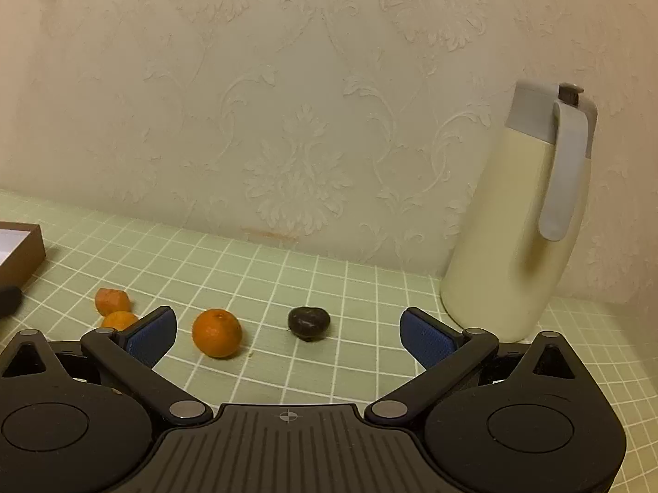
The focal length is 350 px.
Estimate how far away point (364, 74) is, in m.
0.366
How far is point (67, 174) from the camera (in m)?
0.499
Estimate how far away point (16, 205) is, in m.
0.453
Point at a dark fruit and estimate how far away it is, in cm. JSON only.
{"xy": [308, 323], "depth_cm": 30.1}
